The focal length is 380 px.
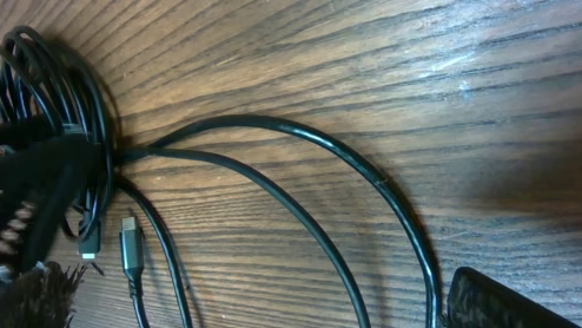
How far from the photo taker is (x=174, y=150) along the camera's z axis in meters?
0.181

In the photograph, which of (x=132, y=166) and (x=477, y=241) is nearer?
(x=477, y=241)

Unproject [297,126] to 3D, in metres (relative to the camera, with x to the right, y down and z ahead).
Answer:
(0.002, -0.014, 0.145)

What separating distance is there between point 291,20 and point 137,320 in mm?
203

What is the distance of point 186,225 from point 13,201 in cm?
7.7

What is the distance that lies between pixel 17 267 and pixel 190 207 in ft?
0.247

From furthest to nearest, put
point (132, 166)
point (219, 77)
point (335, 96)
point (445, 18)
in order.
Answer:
point (132, 166) → point (219, 77) → point (335, 96) → point (445, 18)

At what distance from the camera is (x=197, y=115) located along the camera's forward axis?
172 mm

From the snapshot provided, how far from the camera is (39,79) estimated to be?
194mm

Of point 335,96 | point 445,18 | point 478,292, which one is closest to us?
point 478,292

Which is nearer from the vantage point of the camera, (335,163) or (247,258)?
(335,163)

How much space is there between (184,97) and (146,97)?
0.026m

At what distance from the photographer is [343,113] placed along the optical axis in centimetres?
13.6

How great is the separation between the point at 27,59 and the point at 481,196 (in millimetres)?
229

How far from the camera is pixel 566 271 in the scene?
11.5 centimetres

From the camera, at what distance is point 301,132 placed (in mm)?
144

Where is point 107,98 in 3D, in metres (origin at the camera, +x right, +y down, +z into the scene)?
(-0.101, -0.036, 0.202)

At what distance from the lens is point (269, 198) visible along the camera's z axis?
0.162 m

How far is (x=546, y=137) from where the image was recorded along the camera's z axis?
0.109 m

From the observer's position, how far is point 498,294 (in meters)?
0.081

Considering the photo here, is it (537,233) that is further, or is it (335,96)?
(335,96)

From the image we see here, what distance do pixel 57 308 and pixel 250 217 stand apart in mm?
92

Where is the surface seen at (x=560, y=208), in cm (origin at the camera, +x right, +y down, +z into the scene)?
(7.5, 1.2, 11.1)
